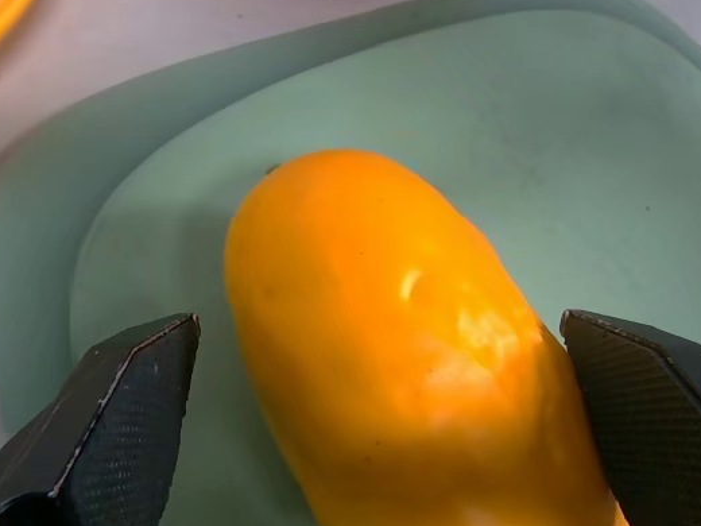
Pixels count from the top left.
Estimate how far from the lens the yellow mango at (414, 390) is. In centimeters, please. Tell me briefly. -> 7.5 cm, roughly.
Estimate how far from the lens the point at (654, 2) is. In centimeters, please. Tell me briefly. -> 25.9 cm, roughly.
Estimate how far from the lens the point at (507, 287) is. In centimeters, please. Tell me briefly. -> 9.2 cm, roughly.
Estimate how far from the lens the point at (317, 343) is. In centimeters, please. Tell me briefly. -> 7.9 cm, roughly.
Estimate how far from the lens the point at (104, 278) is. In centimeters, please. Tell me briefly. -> 11.6 cm, roughly.
